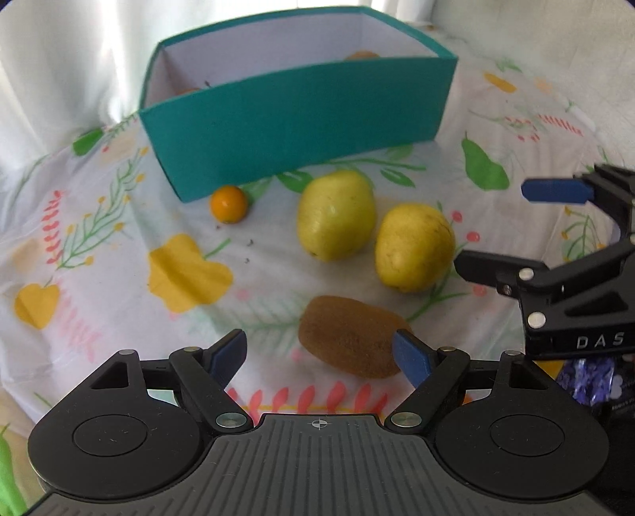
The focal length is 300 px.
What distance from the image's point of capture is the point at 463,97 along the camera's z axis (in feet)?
1.168

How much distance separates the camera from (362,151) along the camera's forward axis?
28.1 centimetres

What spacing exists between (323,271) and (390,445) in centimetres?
17.4

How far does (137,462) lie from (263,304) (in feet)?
0.555

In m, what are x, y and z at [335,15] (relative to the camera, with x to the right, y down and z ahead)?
(0.024, -0.337, 0.299)

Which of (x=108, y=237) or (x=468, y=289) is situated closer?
(x=468, y=289)

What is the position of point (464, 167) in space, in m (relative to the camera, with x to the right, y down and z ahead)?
(0.159, -0.104, 0.282)

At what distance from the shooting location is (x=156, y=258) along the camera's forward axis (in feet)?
0.732

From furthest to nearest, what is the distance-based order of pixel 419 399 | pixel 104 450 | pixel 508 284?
pixel 508 284, pixel 419 399, pixel 104 450

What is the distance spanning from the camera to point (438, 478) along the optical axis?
0.041 metres

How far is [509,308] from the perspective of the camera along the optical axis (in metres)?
0.206

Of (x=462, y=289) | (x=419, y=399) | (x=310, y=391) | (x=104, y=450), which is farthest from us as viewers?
(x=462, y=289)

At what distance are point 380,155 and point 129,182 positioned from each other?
27.0 centimetres

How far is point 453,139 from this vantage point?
0.304 meters

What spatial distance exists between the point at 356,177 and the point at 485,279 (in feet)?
0.369

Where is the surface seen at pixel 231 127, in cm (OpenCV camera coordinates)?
(-6.6, -10.4, 20.5)

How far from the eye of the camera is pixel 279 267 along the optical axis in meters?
0.225

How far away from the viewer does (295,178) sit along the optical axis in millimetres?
267

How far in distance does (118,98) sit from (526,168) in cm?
56.3

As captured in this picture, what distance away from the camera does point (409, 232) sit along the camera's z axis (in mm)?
177

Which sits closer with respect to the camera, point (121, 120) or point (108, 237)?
point (108, 237)

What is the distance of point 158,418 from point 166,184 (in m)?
0.265
